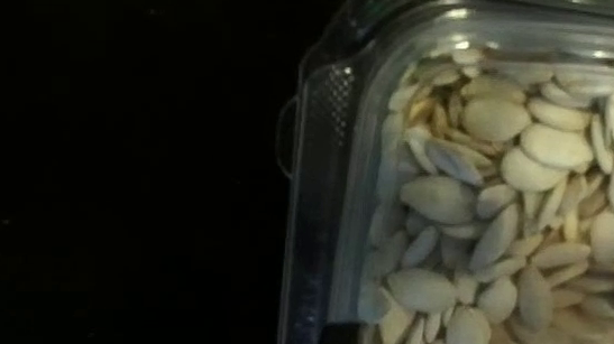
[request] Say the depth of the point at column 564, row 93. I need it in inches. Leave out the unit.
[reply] 7.3
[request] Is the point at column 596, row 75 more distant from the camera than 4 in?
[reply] Yes.
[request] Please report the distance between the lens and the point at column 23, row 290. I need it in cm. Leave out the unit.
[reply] 27.5
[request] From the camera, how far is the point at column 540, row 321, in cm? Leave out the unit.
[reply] 19.9
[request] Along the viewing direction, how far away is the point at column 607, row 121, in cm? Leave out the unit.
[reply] 18.5
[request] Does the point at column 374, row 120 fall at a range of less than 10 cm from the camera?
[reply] No.
